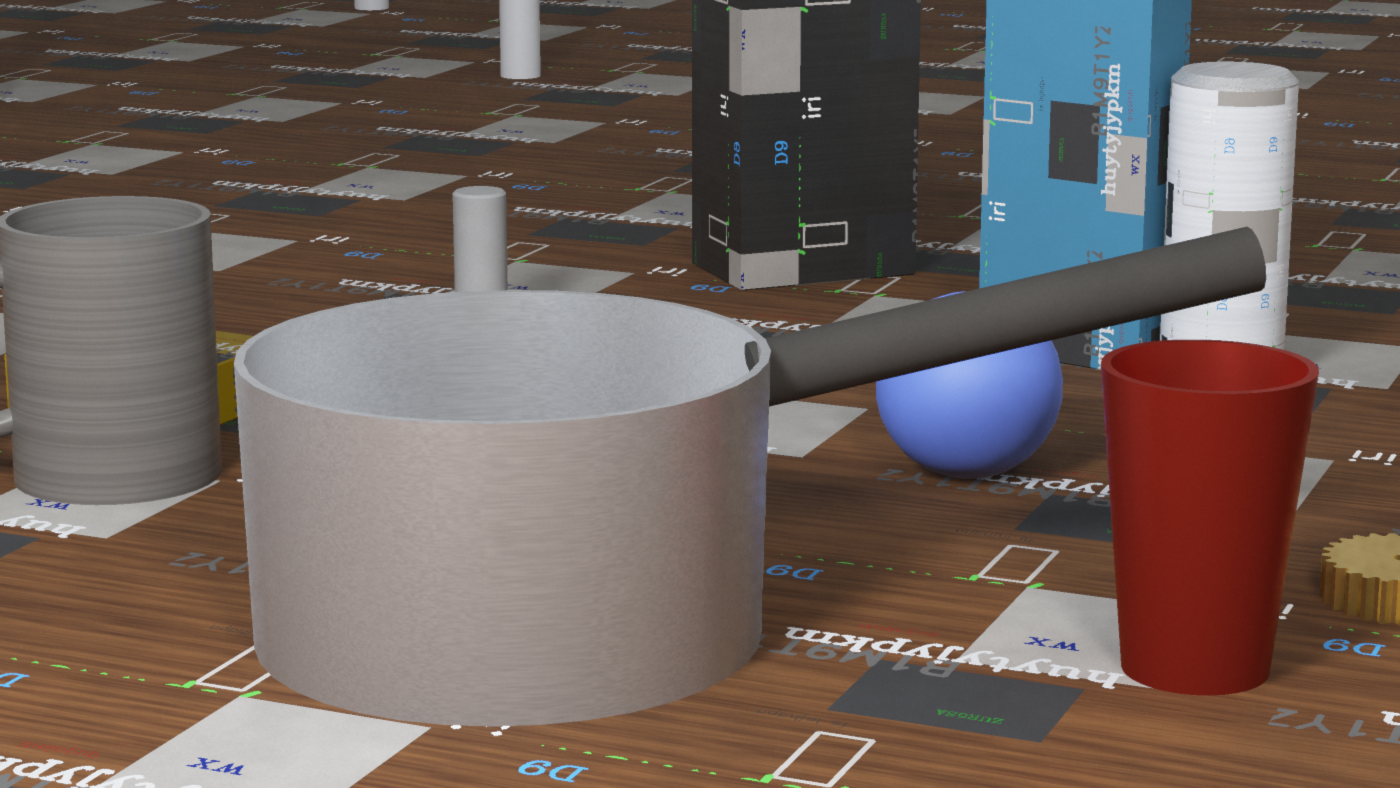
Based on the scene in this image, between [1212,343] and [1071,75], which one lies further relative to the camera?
[1071,75]

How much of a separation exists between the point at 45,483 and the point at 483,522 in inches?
11.71

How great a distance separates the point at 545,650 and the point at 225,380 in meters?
0.364

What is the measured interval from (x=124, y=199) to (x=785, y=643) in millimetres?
352

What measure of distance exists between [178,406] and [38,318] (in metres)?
0.061

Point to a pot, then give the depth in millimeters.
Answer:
(575, 509), 864 millimeters

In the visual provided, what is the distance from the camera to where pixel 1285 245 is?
1.243 meters

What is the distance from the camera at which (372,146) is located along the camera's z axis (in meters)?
1.804

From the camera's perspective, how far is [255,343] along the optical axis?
3.105ft

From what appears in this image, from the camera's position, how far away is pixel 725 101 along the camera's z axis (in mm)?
1424

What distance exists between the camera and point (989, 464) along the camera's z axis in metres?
1.103

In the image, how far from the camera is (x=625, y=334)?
100.8 cm

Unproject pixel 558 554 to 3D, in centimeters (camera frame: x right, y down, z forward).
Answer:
(-4.2, 4.7, 86.7)

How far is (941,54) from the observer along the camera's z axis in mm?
2165

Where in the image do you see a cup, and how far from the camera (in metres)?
[1203, 505], 0.882 metres

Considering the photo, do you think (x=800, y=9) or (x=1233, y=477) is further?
(x=800, y=9)

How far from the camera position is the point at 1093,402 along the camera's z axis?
123.3 centimetres

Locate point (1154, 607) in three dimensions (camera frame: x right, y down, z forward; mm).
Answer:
(139, 66, 901)
